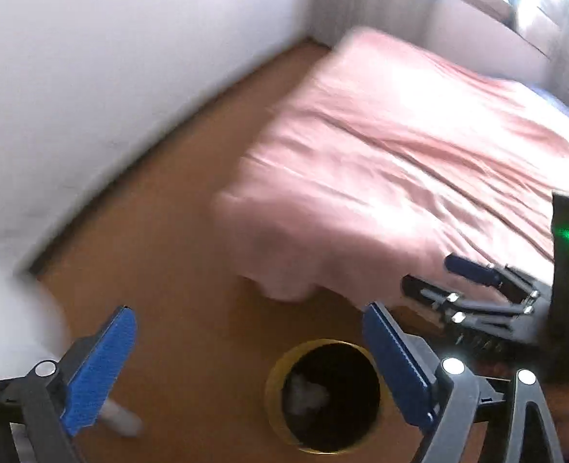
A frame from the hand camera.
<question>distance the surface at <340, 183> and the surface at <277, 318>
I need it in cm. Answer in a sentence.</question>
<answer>The vector from the surface at <340, 183> to the surface at <277, 318> has a length of 44.9cm.</answer>
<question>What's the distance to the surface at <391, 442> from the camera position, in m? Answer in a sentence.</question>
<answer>Relative to the camera, the surface at <391, 442> sits at a depth of 0.692m.</answer>
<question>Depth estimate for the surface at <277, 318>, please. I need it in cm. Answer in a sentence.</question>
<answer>The camera is separated from the surface at <277, 318> by 85.6cm.</answer>
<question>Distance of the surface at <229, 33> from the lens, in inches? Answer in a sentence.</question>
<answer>The surface at <229, 33> is at a depth of 47.8in.</answer>
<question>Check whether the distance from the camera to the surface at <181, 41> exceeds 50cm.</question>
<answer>yep</answer>
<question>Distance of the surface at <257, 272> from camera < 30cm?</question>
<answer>nope</answer>
